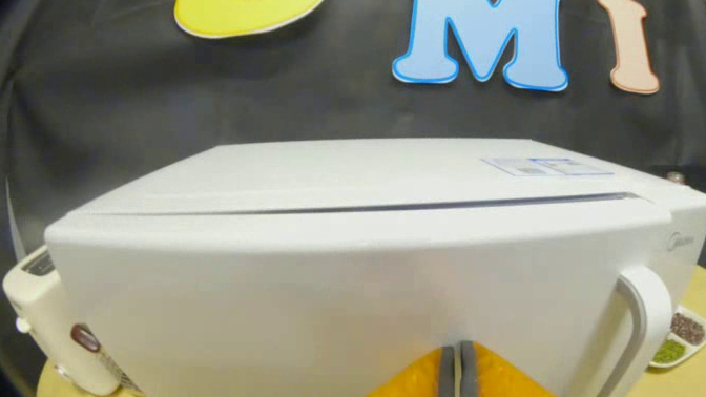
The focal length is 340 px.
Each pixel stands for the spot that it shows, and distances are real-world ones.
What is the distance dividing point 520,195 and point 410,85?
1.487 feet

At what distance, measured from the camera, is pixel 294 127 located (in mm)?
554

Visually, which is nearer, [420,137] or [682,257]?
[682,257]

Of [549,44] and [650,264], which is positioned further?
[549,44]

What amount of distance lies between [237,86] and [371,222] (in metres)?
0.494

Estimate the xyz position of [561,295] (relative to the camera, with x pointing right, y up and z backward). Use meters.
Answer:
(0.095, -0.053, -0.129)

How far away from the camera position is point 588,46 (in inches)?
20.62

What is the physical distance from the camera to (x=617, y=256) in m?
0.123

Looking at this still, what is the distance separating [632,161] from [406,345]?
0.765 metres

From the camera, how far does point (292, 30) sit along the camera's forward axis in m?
0.504

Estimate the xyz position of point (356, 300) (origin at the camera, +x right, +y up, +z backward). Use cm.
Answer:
(0.0, -4.6, -12.9)

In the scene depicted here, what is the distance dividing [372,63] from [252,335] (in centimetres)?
51.8

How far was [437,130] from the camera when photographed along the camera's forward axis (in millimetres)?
565

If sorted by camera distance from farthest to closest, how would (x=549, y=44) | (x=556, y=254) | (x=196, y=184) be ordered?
(x=549, y=44) → (x=196, y=184) → (x=556, y=254)

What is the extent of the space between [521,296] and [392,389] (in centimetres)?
7.3

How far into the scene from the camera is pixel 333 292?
12.8 cm

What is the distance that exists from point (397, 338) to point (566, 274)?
0.275 ft

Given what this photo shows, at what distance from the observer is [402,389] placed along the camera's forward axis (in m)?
0.106

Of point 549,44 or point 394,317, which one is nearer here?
point 394,317

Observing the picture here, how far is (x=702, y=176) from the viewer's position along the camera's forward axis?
54.7cm

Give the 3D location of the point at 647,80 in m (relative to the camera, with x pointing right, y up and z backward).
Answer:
(0.681, 0.341, -0.529)

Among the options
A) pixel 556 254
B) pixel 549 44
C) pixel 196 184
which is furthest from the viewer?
pixel 549 44

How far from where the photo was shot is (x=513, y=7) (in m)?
0.505
